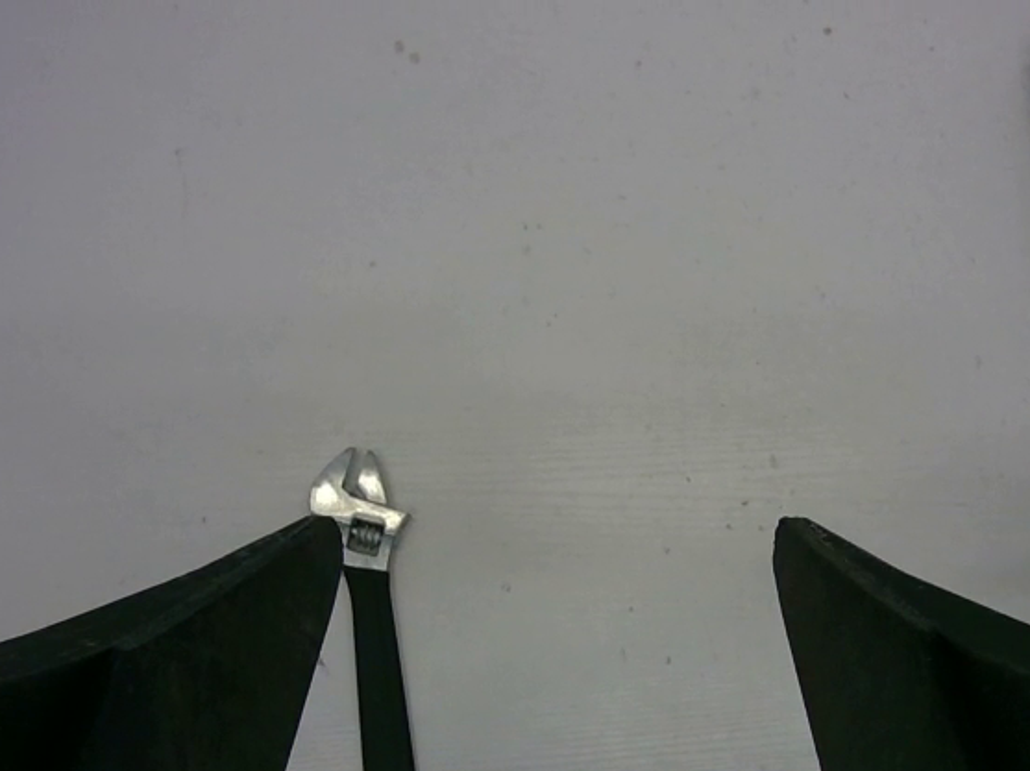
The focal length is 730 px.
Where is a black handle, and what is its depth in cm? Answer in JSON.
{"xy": [387, 749], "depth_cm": 34.0}
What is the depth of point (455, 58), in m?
0.422
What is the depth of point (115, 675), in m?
0.080
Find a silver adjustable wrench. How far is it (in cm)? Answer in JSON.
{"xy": [346, 490], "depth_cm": 35.6}
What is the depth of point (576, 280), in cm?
40.3
